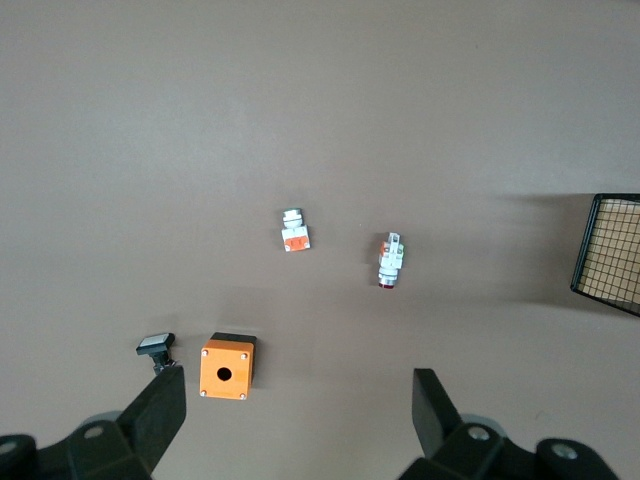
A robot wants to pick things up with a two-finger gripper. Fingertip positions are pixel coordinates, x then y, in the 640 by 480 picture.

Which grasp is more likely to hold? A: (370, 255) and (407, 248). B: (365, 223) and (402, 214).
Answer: A

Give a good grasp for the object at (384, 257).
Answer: [[372, 256], [404, 261]]

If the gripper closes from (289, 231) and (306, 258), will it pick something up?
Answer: No

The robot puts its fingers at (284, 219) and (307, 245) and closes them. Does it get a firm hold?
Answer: No

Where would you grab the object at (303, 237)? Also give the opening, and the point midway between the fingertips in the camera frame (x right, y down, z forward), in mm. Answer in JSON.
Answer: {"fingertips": [[277, 230], [313, 227]], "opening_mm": 56, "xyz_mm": [-42, -24, 598]}

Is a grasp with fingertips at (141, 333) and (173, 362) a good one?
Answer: Yes

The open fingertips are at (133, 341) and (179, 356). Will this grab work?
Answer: Yes

